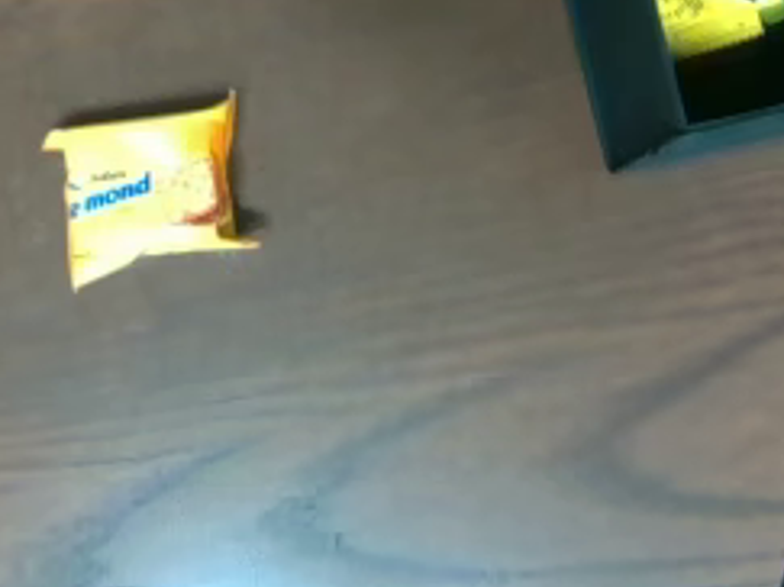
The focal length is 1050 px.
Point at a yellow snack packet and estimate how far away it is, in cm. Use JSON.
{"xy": [146, 166], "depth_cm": 38.4}
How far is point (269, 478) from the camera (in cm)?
39.7
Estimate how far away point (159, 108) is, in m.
0.411
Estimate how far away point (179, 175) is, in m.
0.382
